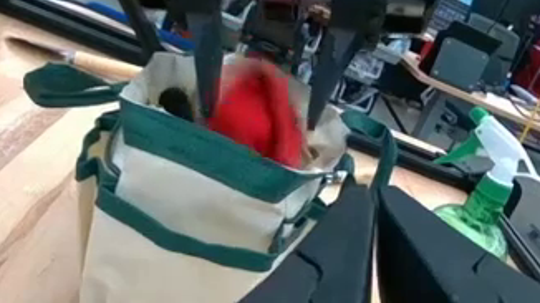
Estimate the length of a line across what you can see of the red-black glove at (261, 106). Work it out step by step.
Real size ≈ 4.7 cm
Endpoints: (221, 89), (300, 124)
Size in the image = sqrt((300 - 221)^2 + (124 - 89)^2) = 86 px
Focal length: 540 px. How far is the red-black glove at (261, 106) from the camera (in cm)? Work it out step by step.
Depth = focal length * real size / size in the image = 540 * 4.7 / 86 = 29.5 cm
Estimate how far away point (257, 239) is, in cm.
24.7
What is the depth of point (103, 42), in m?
0.71
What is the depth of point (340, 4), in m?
0.28
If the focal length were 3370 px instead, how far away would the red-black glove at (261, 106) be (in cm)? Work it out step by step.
Depth = focal length * real size / size in the image = 3370 * 4.7 / 86 = 184.2 cm
